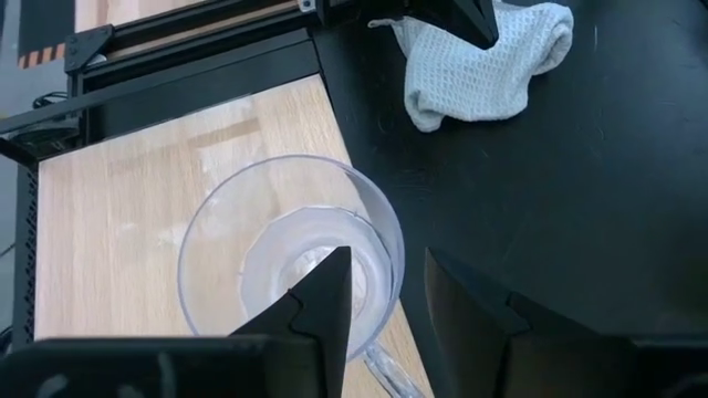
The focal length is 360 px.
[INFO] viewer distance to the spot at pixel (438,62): 36 centimetres
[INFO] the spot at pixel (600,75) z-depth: 39 centimetres
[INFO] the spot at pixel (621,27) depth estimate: 41 centimetres
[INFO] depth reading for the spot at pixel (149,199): 22 centimetres
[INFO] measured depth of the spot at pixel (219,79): 22 centimetres
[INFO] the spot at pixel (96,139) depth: 41 centimetres
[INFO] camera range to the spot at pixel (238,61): 21 centimetres
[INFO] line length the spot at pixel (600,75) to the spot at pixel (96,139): 57 centimetres
